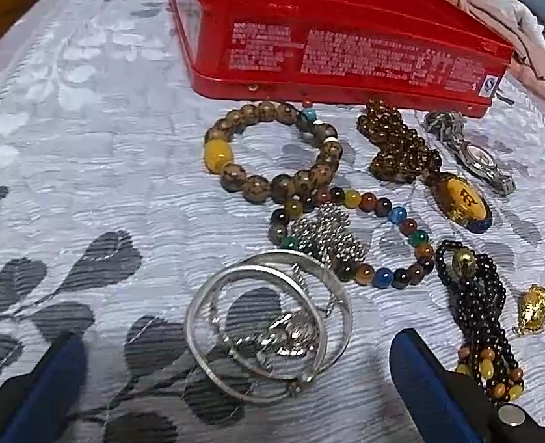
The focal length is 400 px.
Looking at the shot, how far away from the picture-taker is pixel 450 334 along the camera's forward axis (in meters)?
0.145

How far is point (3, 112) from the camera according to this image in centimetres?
18.2

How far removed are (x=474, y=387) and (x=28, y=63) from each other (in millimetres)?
299

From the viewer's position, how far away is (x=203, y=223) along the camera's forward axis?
158mm

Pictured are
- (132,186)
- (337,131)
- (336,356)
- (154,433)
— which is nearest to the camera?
(154,433)

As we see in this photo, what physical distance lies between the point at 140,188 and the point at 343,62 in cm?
14.4

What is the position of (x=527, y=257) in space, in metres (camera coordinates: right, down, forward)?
(0.142, 0.020, 0.189)

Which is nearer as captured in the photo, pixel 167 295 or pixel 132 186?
pixel 167 295

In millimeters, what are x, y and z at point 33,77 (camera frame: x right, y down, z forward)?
(-151, -93, 211)

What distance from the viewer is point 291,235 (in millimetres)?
160

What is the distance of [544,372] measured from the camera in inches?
5.43

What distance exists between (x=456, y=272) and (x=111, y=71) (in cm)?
22.8

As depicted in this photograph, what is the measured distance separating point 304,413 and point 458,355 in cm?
6.8

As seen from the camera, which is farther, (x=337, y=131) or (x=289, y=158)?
(x=337, y=131)

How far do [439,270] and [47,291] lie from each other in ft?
0.515

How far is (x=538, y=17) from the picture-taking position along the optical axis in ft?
5.149

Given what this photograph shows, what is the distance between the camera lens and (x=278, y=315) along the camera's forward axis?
135 millimetres

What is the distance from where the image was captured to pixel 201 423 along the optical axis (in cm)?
10.4

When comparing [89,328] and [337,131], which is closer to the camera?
[89,328]

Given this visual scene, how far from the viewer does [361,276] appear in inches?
5.95

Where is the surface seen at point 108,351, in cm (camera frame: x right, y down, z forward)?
(-5.1, 4.1, 11.3)

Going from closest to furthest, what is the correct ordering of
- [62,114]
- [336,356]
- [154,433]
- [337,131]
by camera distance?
[154,433]
[336,356]
[62,114]
[337,131]

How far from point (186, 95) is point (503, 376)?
0.704 ft
